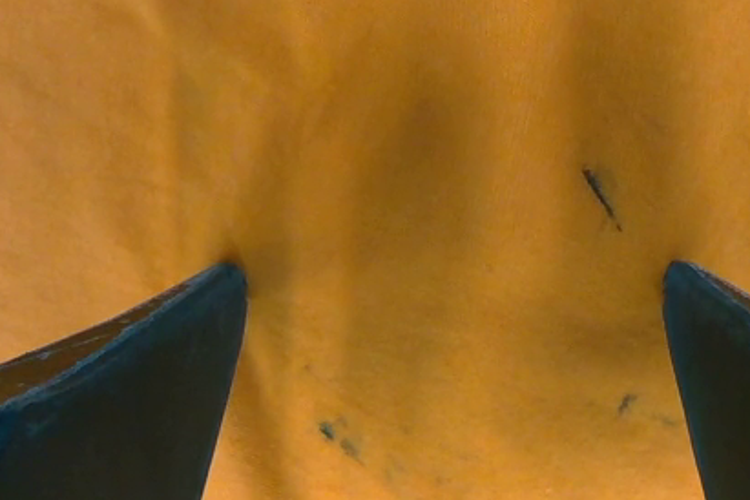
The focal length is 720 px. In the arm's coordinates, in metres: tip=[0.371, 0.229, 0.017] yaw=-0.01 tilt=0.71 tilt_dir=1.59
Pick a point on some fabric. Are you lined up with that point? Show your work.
Fabric: pixel (453, 33)
Spot straight below the gripper: (452, 278)
Gap right in the picture ≈ 0.000 m
Gap up in the picture ≈ 0.050 m
Picture right, in the arm's axes = (cos(yaw), sin(yaw)) = (cos(-0.01), sin(-0.01)) = (1.000, -0.010)
Picture up, in the arm's axes = (-sin(yaw), cos(yaw)) = (0.010, 1.000)
Move = gap right × picture right + gap up × picture up = 0.000 × (1.000, -0.010) + 0.050 × (0.010, 1.000) = (0.001, 0.050) m
Goal = tip + move = (0.371, 0.229) + (0.001, 0.050) = (0.372, 0.279) m
Distance to move = √(0.001² + 0.050²) = 0.050 m
Lined up (within 0.02 m)? 0.050 ≥ 0.02, so no
